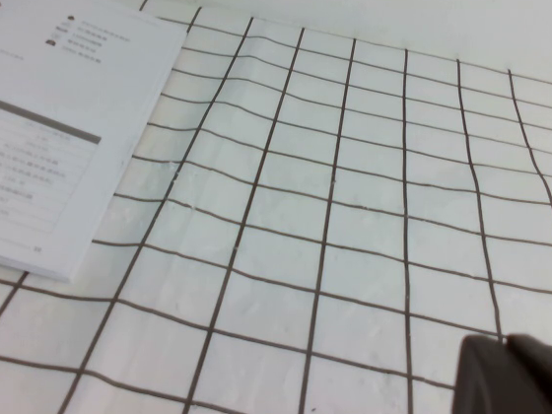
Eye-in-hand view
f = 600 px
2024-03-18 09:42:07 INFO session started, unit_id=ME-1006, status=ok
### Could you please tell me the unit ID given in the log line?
The unit ID is ME-1006.

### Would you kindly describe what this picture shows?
A white printed paper or booklet lies at the left on a white surface with a grid of dark lines, and part of a dark gripper shows at the bottom right.

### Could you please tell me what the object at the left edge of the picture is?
It is a white printed paper or thin booklet.

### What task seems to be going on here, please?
The gripper may be about to handle the printed paper or booklet, but the exact task isn't clear from this picture.

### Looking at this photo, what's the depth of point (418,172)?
429 millimetres

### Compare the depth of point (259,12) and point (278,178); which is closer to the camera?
Point (278,178)

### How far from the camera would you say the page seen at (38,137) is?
353 millimetres

